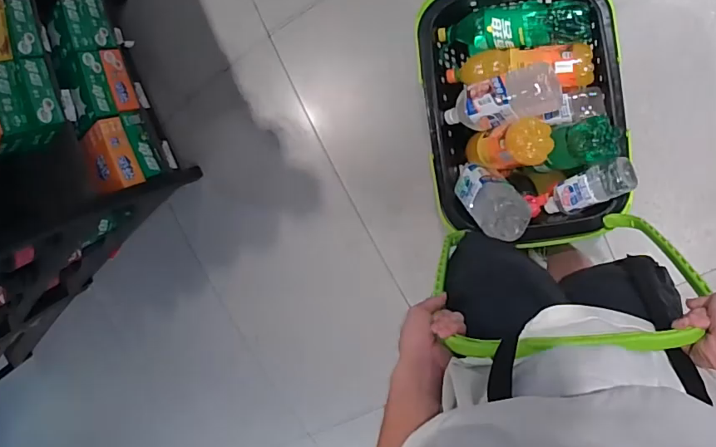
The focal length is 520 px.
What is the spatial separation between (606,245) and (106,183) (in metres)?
1.397

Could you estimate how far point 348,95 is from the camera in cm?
144.3

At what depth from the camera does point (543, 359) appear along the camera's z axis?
1.426 ft

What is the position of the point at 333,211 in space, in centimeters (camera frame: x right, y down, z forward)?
(-7.4, -3.7, 154.6)

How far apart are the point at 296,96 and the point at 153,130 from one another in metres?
0.456

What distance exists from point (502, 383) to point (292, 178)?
1.206 meters

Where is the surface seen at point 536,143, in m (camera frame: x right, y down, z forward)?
(0.295, -0.143, 0.836)

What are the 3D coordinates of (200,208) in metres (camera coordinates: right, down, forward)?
(-0.523, -0.066, 1.647)

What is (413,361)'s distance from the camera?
0.528 metres

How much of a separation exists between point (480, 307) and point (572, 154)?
0.435 metres

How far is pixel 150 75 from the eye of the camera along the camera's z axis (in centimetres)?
157.8

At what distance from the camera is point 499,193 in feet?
2.837

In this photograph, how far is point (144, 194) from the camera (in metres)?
1.535

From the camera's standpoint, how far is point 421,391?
1.640 feet

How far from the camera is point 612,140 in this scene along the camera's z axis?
32.19 inches

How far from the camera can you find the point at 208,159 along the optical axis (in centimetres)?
160.4

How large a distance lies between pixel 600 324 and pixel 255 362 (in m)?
1.409
